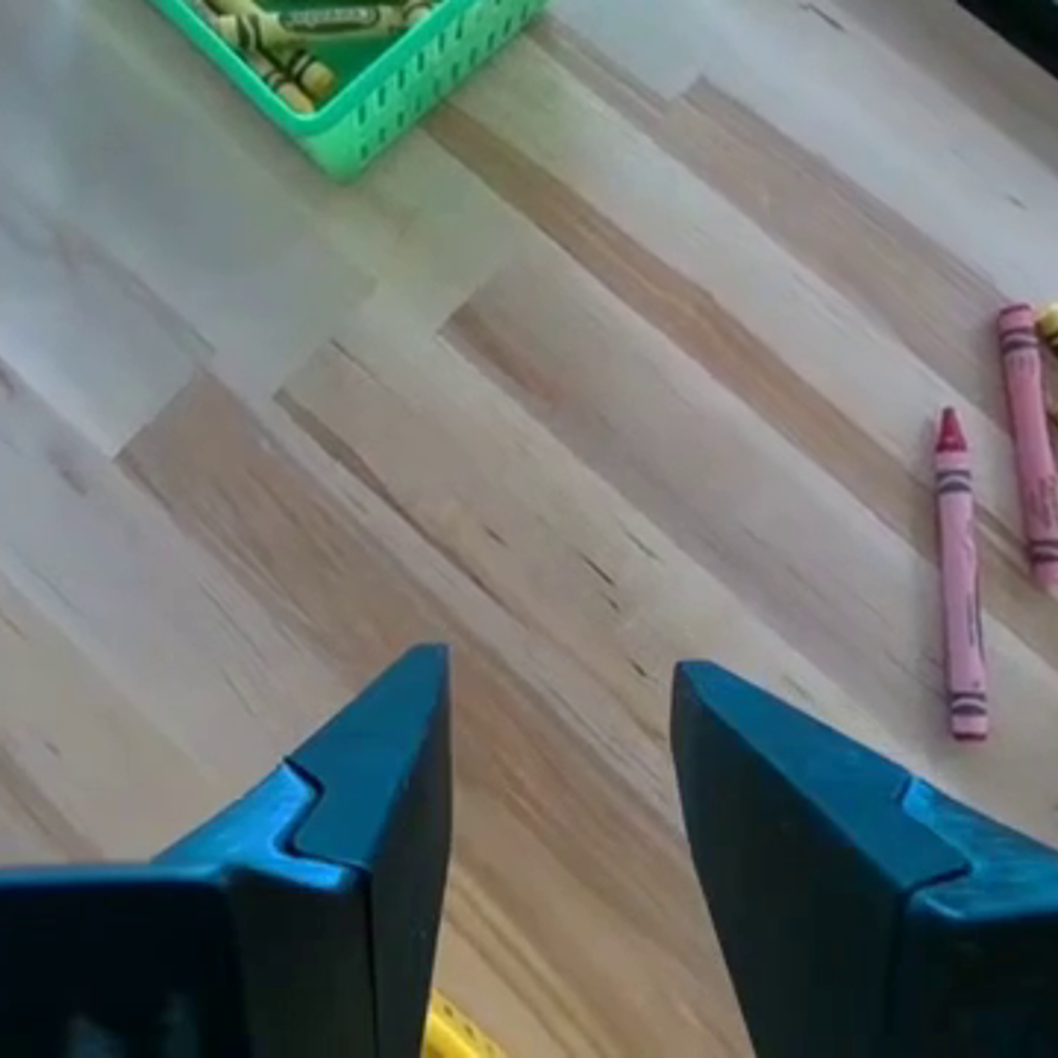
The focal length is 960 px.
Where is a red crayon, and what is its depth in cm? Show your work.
Position in the image: (965, 671)
Edge pixels: (948, 409), (970, 738)
Apparent span = sqrt((970 - 948)^2 + (738 - 409)^2) = 330 px
Physical span: about 9.1 cm
Distance from the camera = focal length * physical span / apparent span = 960 * 9.1 / 330 = 26.5 cm
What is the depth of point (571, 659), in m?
0.265
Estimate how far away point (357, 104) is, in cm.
23.0
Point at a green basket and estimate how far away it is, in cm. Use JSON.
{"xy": [398, 74], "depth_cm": 24.3}
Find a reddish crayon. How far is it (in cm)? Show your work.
Position in the image: (1044, 530)
Edge pixels: (1012, 306), (1052, 585)
Apparent span = sqrt((1052 - 1012)^2 + (585 - 306)^2) = 282 px
Physical span: about 8.0 cm
Distance from the camera = focal length * physical span / apparent span = 960 * 8.0 / 282 = 27.2 cm
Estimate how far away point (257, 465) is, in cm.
27.3
